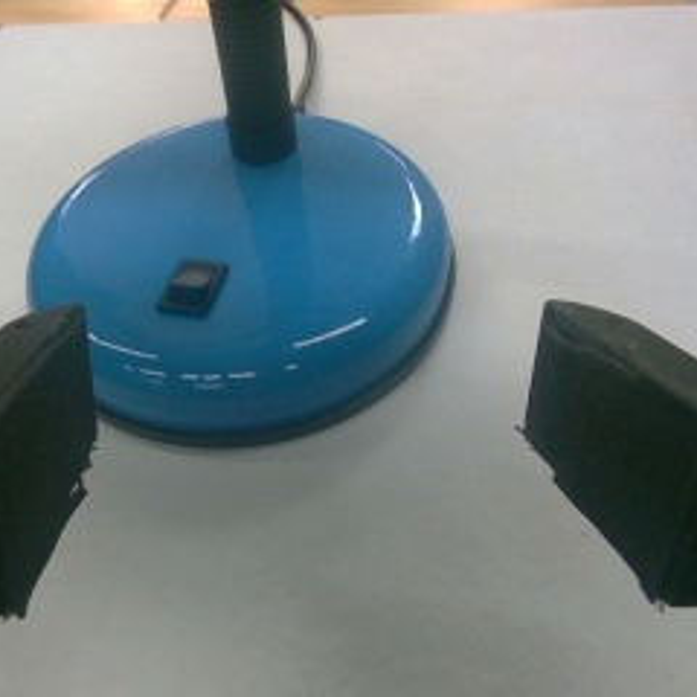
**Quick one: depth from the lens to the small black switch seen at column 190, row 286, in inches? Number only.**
7.1

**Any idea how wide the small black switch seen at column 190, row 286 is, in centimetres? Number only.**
1.4

